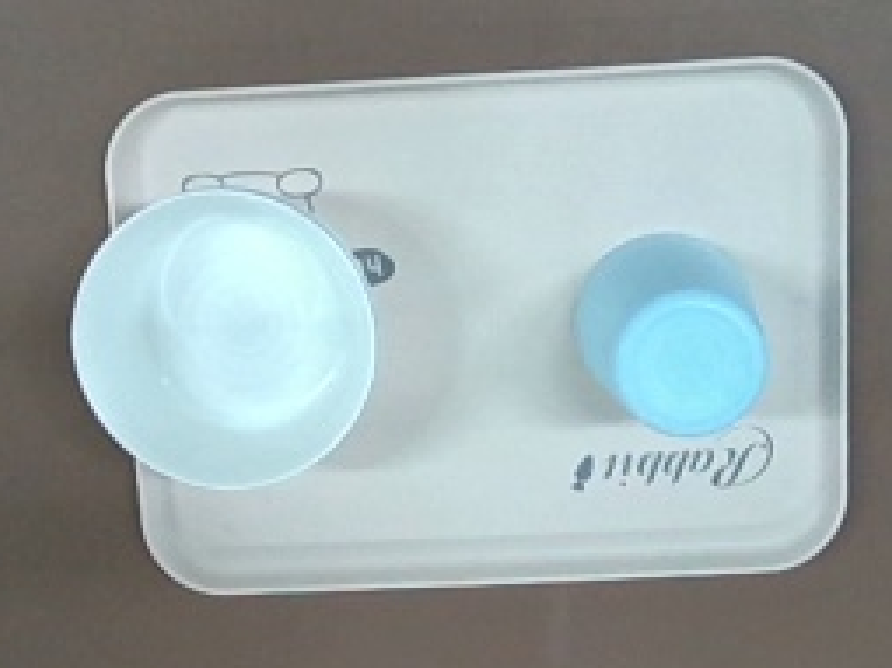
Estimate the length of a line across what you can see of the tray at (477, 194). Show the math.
Actual size ≈ 21.9 cm
Edges: (473, 80), (497, 583)
Size in the image = sqrt((497 - 473)^2 + (583 - 80)^2) = 504 px
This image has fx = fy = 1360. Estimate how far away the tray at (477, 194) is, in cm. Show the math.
Distance from the camera = focal length * actual size / size in the image = 1360 * 21.9 / 504 = 59.1 cm
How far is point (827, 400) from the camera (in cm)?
58.0
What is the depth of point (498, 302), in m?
0.578
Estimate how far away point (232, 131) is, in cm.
56.7
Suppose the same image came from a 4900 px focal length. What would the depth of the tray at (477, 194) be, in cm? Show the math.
Distance from the camera = focal length * actual size / size in the image = 4900 * 21.9 / 504 = 212.9 cm
